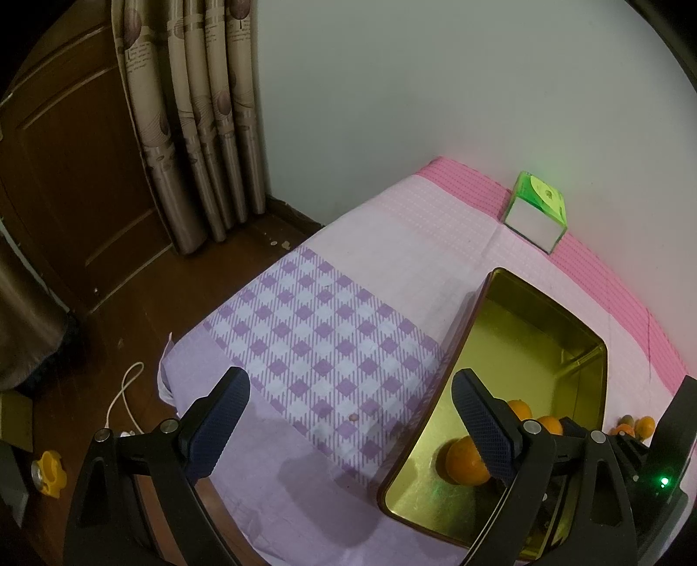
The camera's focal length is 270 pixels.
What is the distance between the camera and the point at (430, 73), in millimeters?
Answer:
Approx. 366 millimeters.
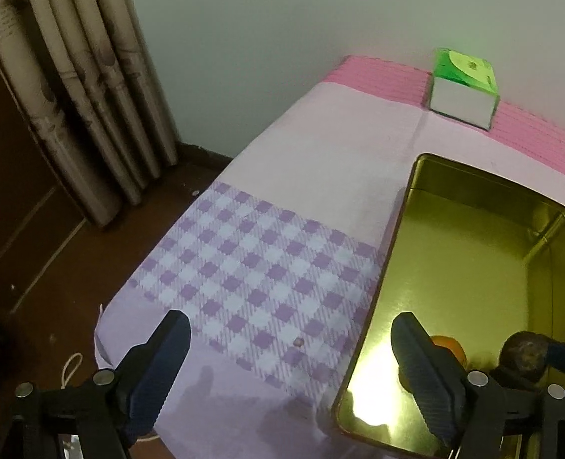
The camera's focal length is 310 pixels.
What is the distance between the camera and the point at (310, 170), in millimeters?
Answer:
Approx. 313 millimeters.
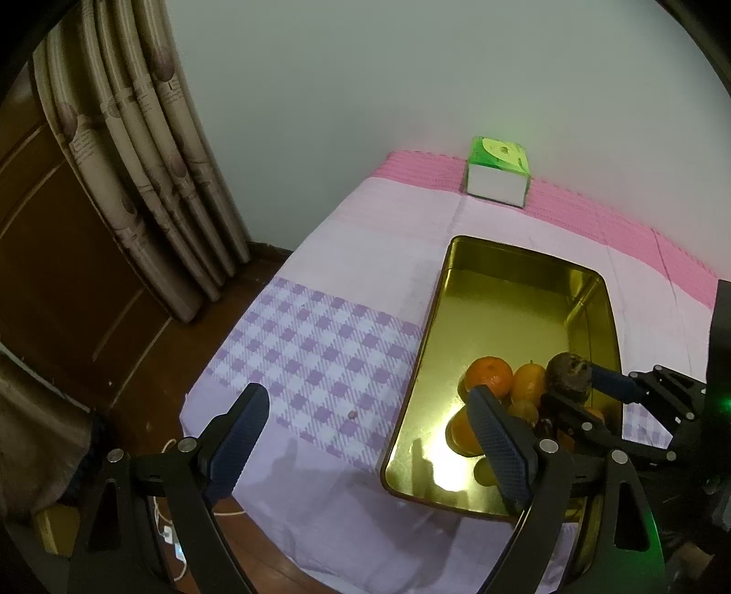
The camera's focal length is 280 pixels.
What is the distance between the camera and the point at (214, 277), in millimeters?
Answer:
Approx. 961 millimeters.
